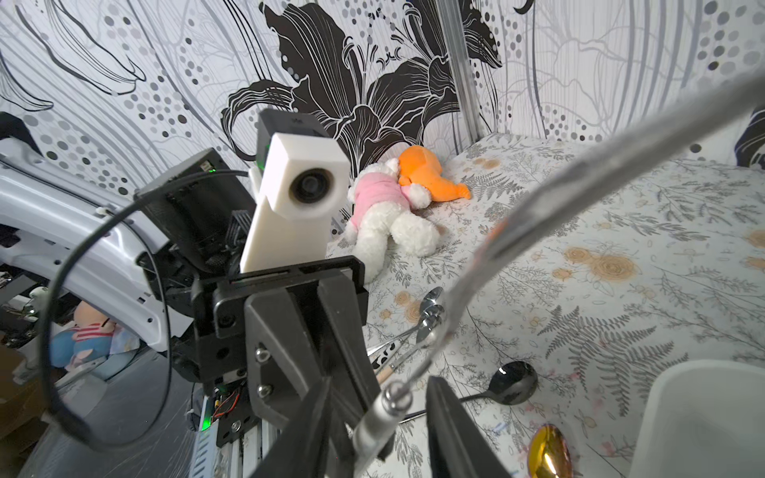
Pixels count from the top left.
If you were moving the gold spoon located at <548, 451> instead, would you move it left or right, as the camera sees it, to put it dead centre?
left

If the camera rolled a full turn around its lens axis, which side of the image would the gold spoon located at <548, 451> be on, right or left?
right

